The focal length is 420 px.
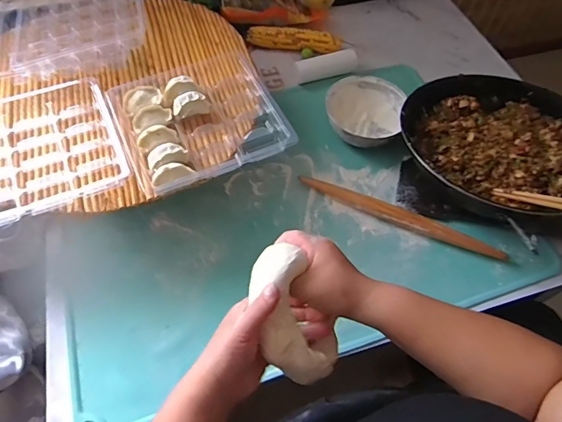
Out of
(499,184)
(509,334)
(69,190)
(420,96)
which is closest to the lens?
(509,334)

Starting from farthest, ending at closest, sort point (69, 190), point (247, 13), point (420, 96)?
point (247, 13) → point (420, 96) → point (69, 190)

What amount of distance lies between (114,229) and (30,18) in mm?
380

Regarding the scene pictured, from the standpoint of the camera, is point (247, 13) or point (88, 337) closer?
point (88, 337)

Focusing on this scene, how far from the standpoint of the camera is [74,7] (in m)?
0.685

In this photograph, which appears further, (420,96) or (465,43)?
(465,43)

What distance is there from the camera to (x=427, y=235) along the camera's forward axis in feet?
2.070

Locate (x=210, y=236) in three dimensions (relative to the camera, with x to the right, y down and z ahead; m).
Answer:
(-0.107, 0.038, 0.636)

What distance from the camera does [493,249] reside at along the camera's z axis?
616 millimetres

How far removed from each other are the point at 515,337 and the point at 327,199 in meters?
0.344

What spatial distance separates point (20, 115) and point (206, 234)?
30.9cm

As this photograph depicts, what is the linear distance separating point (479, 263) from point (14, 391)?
0.727m

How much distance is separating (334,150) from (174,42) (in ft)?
1.063

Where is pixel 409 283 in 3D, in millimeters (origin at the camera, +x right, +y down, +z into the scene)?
(186, 104, 603)

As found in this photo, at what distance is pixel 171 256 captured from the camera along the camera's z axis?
0.617m

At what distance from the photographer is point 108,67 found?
25.35 inches

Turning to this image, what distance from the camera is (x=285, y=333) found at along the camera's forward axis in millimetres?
389

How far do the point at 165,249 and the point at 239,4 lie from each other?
0.554 m

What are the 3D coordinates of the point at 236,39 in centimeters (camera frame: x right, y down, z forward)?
(-7.4, -28.3, 69.2)

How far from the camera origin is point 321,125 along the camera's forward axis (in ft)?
2.468

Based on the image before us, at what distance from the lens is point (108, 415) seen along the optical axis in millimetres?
504

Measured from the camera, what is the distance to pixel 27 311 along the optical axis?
651 millimetres

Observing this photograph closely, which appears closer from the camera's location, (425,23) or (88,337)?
(88,337)
